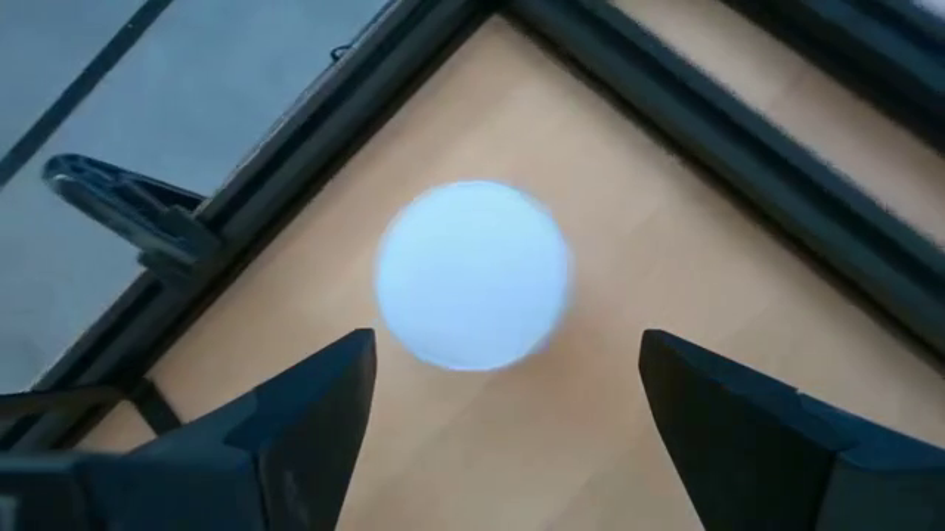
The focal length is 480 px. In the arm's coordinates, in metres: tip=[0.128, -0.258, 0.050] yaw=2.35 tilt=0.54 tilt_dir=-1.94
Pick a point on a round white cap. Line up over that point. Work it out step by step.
Round white cap: pixel (473, 276)
Where the gripper would land: (516, 344)
Offset right in the image: about -0.009 m
Offset up in the image: about 0.016 m
Image right, in the arm's axes = (cos(yaw), sin(yaw)) = (cos(2.35), sin(2.35)) = (-0.703, 0.711)
Image up, in the arm's axes = (-sin(yaw), cos(yaw)) = (-0.711, -0.703)
Move = offset right * image right + offset up * image up = -0.009 * (-0.703, 0.711) + 0.016 * (-0.711, -0.703) = (-0.005, -0.018) m
New position = tip + move = (0.128, -0.258) + (-0.005, -0.018) = (0.123, -0.276) m
Length of the move = sqrt((-0.005)^2 + (-0.018)^2) = 0.019 m
Lined up already (within 0.02 m)? 0.019 < 0.02, so yes
